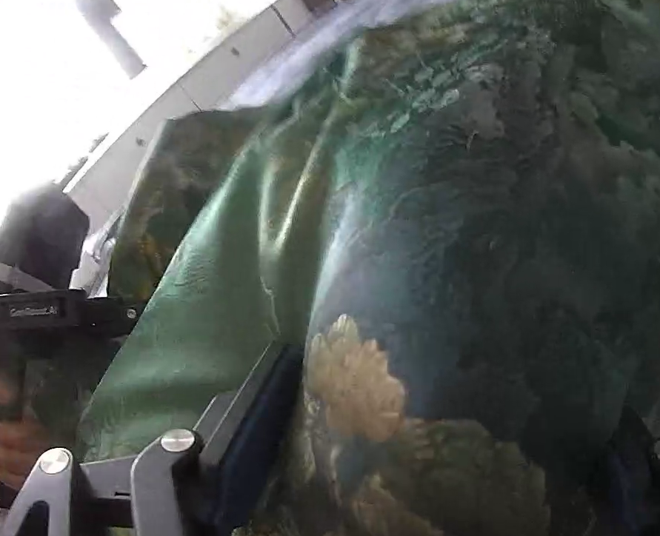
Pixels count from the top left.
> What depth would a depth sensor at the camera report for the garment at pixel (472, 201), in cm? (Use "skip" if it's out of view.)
7.2 centimeters
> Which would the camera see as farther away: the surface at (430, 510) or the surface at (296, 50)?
the surface at (296, 50)
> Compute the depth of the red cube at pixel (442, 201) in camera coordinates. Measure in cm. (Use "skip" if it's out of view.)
skip
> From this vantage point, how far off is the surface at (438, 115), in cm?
8.1 centimeters
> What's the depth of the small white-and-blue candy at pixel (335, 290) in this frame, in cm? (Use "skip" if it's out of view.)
skip
